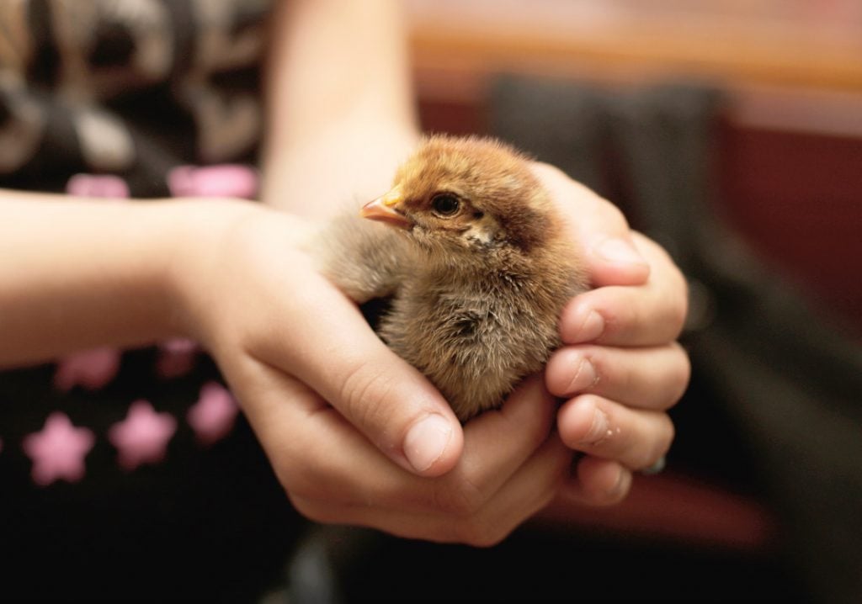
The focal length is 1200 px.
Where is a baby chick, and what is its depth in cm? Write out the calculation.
Pixel: (461, 267)
Edge pixels: (423, 140), (502, 399)
Apparent size = sqrt((502 - 423)**2 + (399 - 140)**2) = 271 px
Actual size ~ 6.6 cm
Depth = focal length * actual size / apparent size = 1200 * 6.6 / 271 = 29.2 cm
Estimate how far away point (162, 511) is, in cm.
35.9
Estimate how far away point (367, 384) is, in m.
0.279
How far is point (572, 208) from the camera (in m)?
0.314
